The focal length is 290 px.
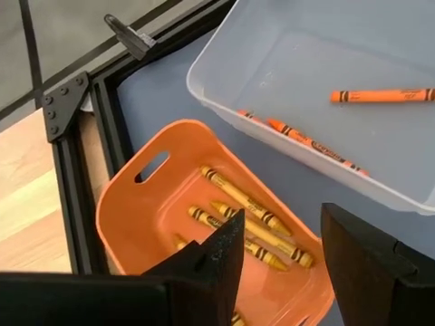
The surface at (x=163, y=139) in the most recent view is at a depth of 0.219 m.
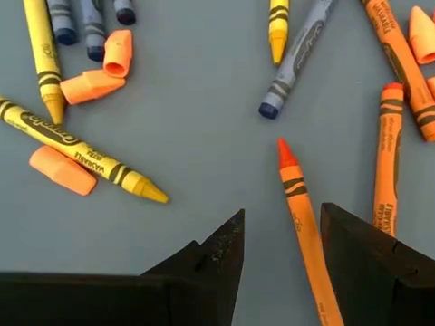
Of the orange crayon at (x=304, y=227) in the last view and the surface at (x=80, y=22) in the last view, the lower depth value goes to the orange crayon at (x=304, y=227) in the last view.
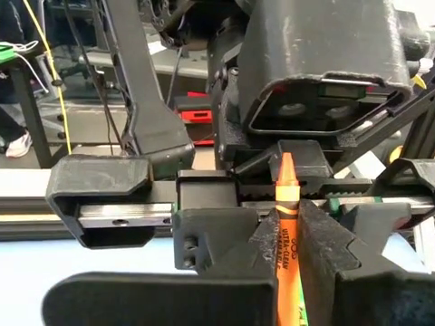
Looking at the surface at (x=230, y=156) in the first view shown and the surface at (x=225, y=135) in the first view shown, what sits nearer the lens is the surface at (x=230, y=156) in the first view shown.
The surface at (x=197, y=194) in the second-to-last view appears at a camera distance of 0.125 m.
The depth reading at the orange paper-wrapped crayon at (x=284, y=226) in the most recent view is 0.081 m.
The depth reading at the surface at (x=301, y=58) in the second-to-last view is 0.126 m.
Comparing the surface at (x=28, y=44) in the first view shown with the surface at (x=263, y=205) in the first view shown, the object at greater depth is the surface at (x=28, y=44) in the first view shown.
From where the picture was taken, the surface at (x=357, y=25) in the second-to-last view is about 0.130 m away.
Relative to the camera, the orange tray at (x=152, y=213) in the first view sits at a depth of 0.253 m.
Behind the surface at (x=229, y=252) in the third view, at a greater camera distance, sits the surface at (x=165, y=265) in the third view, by 0.316 m.
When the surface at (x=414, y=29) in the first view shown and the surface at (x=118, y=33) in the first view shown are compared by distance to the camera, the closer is the surface at (x=414, y=29) in the first view shown.
